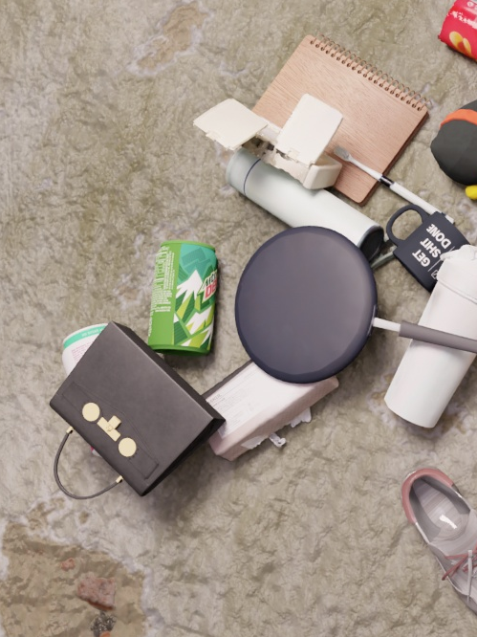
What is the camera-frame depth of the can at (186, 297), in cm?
116.8
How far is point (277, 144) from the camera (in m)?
1.036
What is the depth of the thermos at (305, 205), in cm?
115.3
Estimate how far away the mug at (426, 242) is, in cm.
111.6
